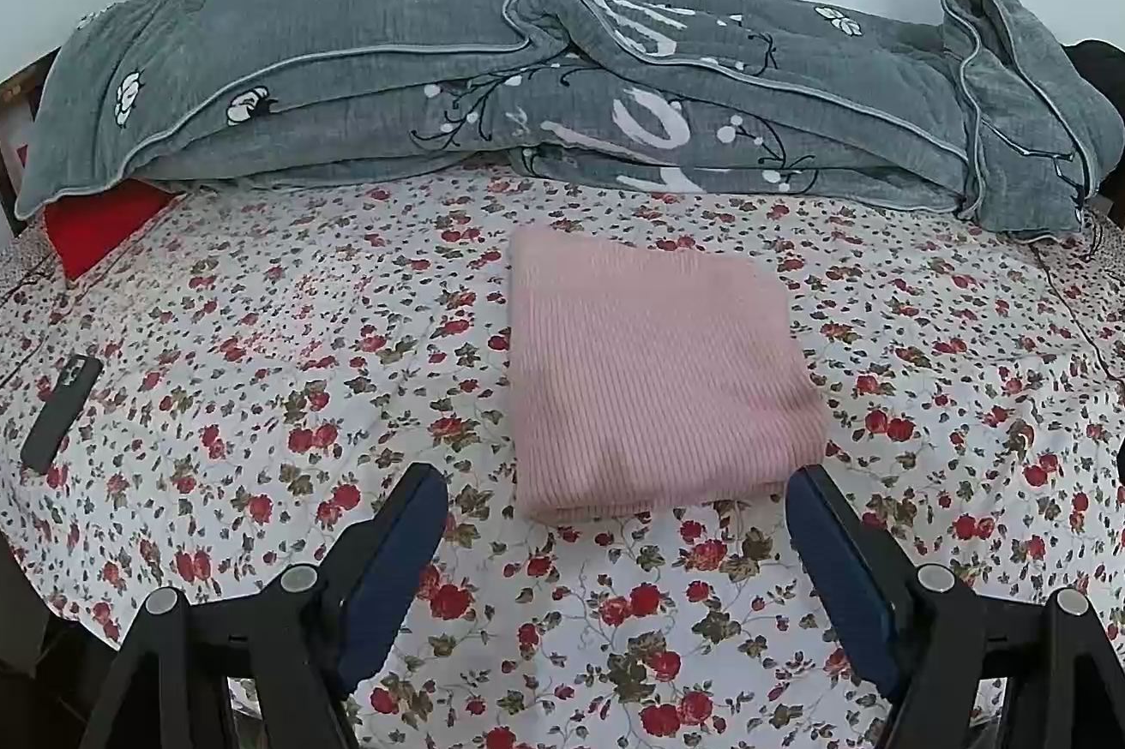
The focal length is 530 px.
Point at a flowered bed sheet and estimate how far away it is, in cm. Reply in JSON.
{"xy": [289, 350], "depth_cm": 39.8}
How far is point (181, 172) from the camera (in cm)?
54.6
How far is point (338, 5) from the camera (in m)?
0.499
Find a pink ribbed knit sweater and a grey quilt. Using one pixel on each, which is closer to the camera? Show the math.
Pink ribbed knit sweater: pixel (660, 380), depth ≈ 32.3 cm
Grey quilt: pixel (327, 63), depth ≈ 49.6 cm
Comparison: 32.3 < 49.6
Closer: pink ribbed knit sweater
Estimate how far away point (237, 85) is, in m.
0.465
